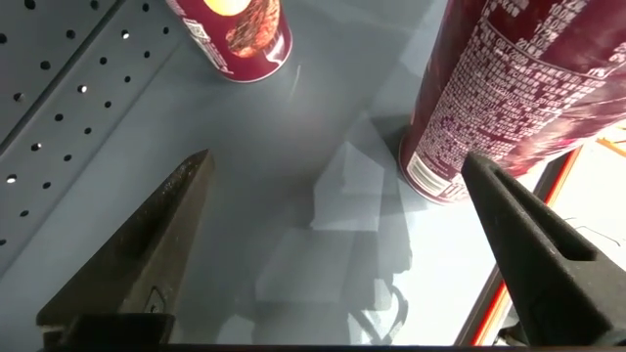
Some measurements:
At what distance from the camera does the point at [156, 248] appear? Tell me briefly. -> Approximately 8.1 centimeters.
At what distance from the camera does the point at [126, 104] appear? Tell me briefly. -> Approximately 25.1 centimeters.
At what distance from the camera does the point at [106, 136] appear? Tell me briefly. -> Approximately 24.9 centimeters.
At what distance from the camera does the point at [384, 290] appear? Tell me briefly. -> Approximately 19.3 centimeters.
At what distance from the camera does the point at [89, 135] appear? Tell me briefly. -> Approximately 23.9 centimeters.
